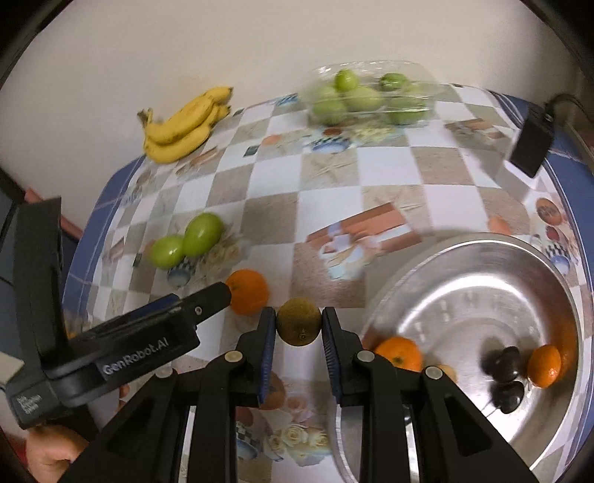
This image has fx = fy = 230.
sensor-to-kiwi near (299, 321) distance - 4.3 inches
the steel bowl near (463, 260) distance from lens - 5.5 inches
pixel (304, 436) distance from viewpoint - 5.5 inches
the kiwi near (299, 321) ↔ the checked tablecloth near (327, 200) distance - 5.7 inches
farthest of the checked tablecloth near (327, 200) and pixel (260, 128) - Pixel (260, 128)
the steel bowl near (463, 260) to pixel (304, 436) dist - 7.3 inches
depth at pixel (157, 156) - 14.3 inches
